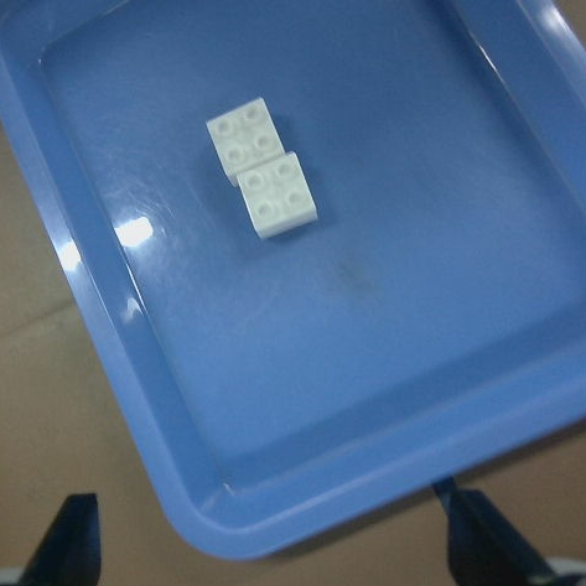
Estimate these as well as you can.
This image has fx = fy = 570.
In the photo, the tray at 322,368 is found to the right of the gripper.
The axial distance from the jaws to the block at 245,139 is 14.3 cm.
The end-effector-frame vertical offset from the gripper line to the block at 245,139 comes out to 12.6 cm up.
